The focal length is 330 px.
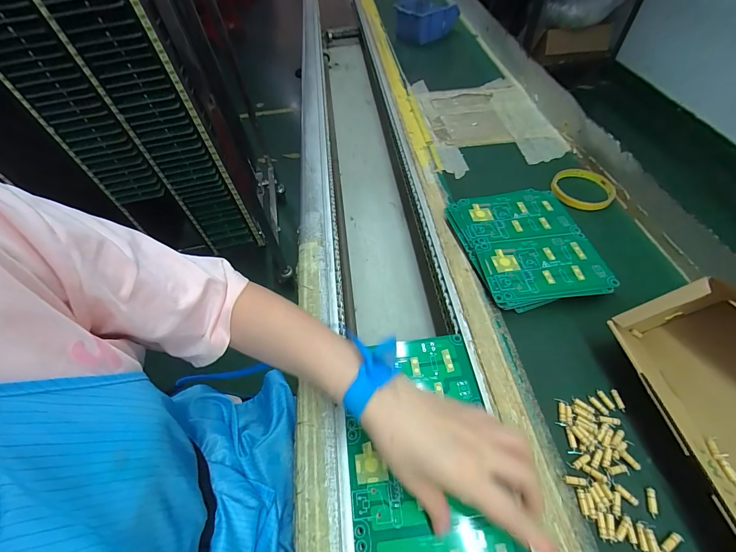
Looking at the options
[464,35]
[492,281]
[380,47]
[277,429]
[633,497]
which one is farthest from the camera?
[380,47]

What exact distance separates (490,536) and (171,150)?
1012 mm

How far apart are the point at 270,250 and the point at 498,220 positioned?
37.17 inches

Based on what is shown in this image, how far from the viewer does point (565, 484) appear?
0.272m

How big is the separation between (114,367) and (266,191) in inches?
56.03

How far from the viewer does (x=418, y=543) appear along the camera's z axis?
0.267 metres

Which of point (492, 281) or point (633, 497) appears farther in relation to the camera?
point (492, 281)

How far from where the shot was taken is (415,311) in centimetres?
55.2

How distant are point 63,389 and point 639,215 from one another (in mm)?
619

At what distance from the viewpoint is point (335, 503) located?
0.279 metres

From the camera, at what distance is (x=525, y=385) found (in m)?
0.323

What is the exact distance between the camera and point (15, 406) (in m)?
0.166

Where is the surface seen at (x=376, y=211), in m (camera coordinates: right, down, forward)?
(0.017, -0.133, 0.672)

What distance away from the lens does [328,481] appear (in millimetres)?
288

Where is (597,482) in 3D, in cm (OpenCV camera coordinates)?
(19.0, 17.1, 27.1)

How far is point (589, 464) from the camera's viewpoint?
0.280 metres

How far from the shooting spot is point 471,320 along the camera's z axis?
37.1 centimetres

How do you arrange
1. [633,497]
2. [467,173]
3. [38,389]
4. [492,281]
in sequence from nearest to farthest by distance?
1. [38,389]
2. [633,497]
3. [492,281]
4. [467,173]

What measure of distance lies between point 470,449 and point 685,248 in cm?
37.1

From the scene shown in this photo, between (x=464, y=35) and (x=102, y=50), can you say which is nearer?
(x=102, y=50)

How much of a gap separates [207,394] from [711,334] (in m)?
0.577

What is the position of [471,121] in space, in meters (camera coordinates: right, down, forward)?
(0.199, -0.298, 0.631)

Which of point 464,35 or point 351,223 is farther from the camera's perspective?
point 464,35
